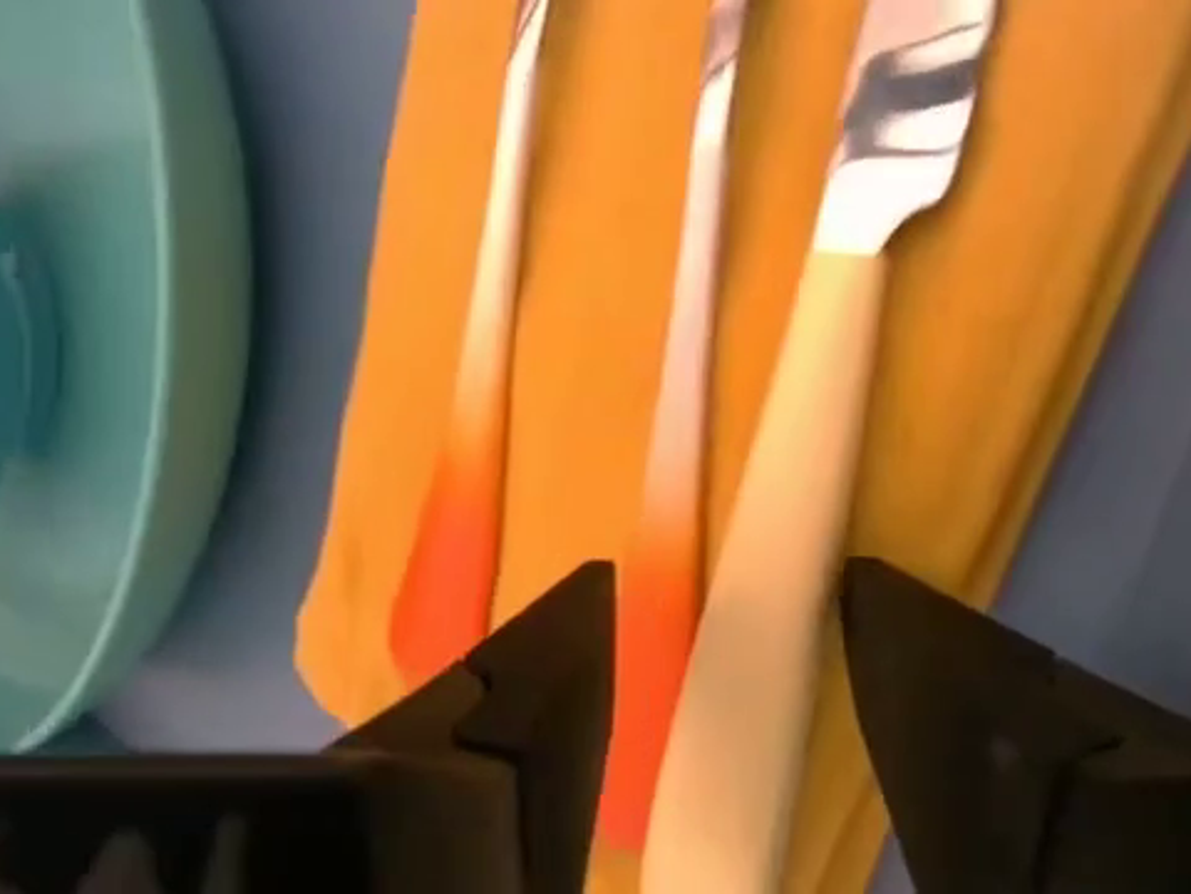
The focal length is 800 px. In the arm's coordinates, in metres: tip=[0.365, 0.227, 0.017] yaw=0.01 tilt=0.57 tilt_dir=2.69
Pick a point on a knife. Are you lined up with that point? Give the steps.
Knife: at (807, 473)
Spot straight below the gripper: (726, 587)
Gap right in the image ~ 0.010 m
Gap up in the image ~ 0.017 m
Image right, in the arm's axes = (cos(yaw), sin(yaw)) = (cos(0.01), sin(0.01)) = (1.000, 0.010)
Image up, in the arm's axes = (-sin(yaw), cos(yaw)) = (-0.010, 1.000)
Move = gap right * image right + gap up * image up = 0.010 * (1.000, 0.010) + 0.017 * (-0.010, 1.000) = (0.010, 0.017) m
New position = tip + move = (0.365, 0.227) + (0.010, 0.017) = (0.375, 0.244) m
Distance to move = sqrt(0.010**2 + 0.017**2) = 0.01972 m
Lined up (within 0.02 m)? 0.01972 < 0.02, so yes
